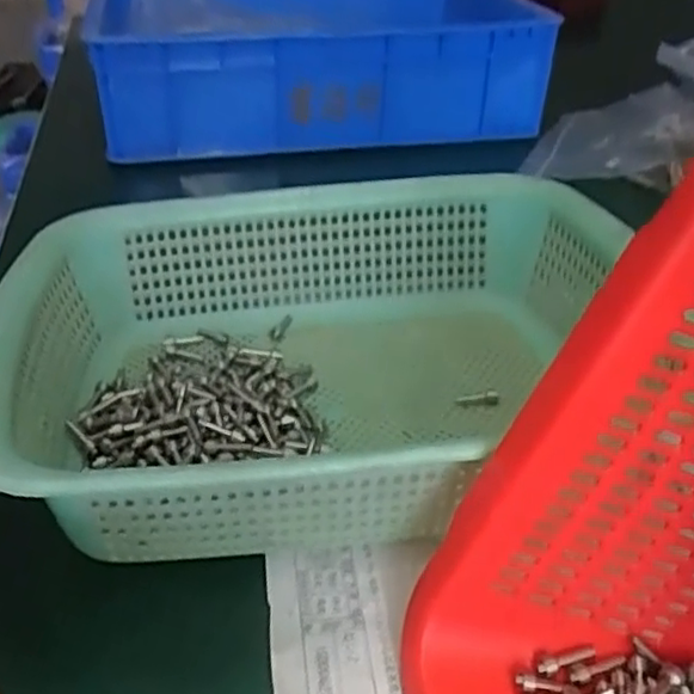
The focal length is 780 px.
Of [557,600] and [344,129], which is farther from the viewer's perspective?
[344,129]

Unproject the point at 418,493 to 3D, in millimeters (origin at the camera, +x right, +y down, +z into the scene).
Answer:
(27, 56, 303)

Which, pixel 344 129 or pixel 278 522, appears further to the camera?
pixel 344 129

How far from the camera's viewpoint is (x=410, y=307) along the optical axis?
0.47 m

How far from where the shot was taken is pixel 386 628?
305mm

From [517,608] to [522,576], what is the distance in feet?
0.05

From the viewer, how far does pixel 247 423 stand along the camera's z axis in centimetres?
37.0

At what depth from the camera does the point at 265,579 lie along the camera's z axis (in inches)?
12.42

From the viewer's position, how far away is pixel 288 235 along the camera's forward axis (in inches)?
17.31

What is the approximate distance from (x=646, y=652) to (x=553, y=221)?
0.23 m

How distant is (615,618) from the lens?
280 millimetres

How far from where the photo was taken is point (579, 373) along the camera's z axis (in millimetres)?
234

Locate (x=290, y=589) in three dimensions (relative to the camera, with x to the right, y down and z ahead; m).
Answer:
(-0.023, 0.098, 0.318)

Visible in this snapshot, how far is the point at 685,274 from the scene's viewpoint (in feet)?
0.70

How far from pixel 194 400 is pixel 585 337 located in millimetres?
200

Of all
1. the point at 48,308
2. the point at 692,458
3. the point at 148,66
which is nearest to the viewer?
the point at 692,458

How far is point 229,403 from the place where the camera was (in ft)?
1.23

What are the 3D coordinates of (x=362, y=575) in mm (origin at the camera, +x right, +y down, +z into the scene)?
(6, 94, 326)

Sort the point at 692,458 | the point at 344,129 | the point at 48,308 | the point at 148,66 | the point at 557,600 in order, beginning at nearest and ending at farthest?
the point at 692,458 < the point at 557,600 < the point at 48,308 < the point at 148,66 < the point at 344,129

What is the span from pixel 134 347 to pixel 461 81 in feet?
1.22

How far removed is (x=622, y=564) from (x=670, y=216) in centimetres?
12.2

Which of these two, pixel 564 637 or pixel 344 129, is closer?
pixel 564 637

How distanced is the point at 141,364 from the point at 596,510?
10.11 inches
